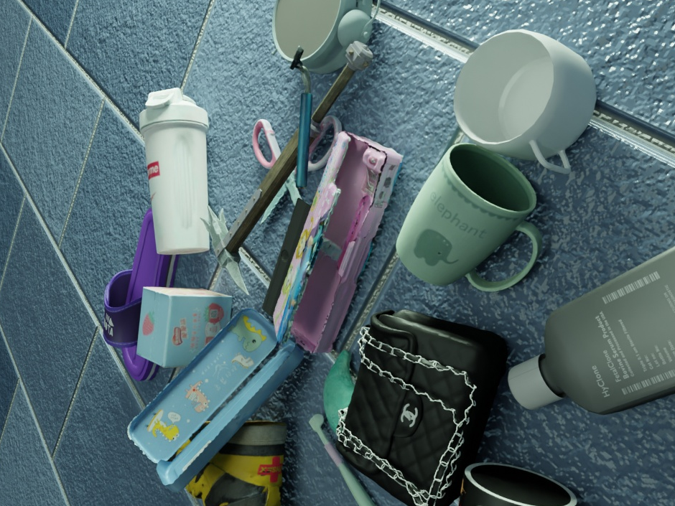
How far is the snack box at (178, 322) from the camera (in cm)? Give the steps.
Opposite edges: (139, 318), (230, 318)
Physical span parallel to the image plane: about 11.9 cm
Apparent span = 230 - 139 = 91 px
Focal length: about 660 px
Distance from the camera = focal length * physical span / apparent span = 660 * 11.9 / 91 = 86.3 cm
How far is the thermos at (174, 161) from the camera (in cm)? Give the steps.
Opposite edges: (173, 88), (174, 254)
Physical span parallel to the image plane: about 22.8 cm
Apparent span = sqrt((174 - 173)^2 + (254 - 88)^2) = 166 px
Distance from the camera = focal length * physical span / apparent span = 660 * 22.8 / 166 = 90.7 cm
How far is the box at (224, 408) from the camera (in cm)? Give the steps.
Opposite edges: (291, 340), (158, 476)
Physical span parallel to the image plane: about 21.7 cm
Apparent span = sqrt((291 - 158)^2 + (476 - 340)^2) = 190 px
Distance from the camera = focal length * physical span / apparent span = 660 * 21.7 / 190 = 75.4 cm
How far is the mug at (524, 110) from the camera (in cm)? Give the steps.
Opposite edges: (460, 71), (590, 119)
Physical span parallel to the image plane: about 10.9 cm
Apparent span = sqrt((590 - 460)^2 + (119 - 71)^2) = 139 px
Distance from the camera = focal length * physical span / apparent span = 660 * 10.9 / 139 = 51.8 cm
